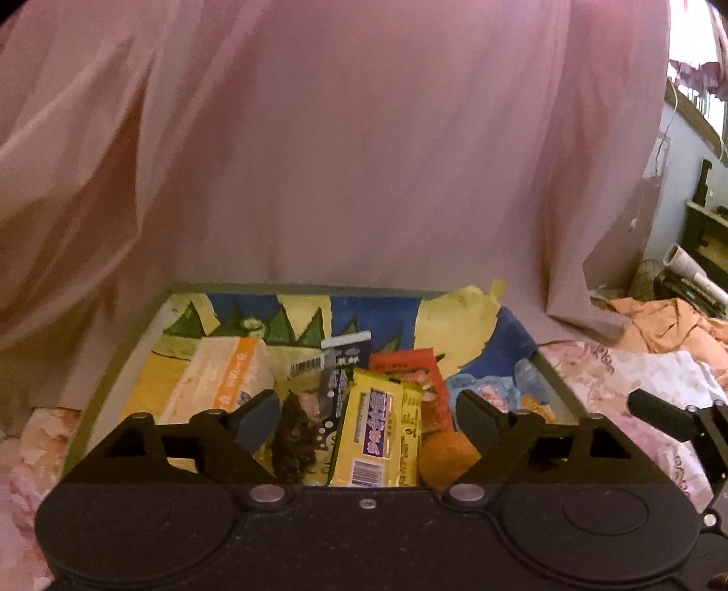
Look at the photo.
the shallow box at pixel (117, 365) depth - 21.0 centimetres
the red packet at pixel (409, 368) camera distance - 28.6 centimetres
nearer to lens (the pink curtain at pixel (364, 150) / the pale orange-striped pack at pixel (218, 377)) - the pale orange-striped pack
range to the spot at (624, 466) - 5.7 centimetres
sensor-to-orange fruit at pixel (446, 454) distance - 16.9 centimetres
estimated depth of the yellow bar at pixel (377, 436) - 19.0 centimetres
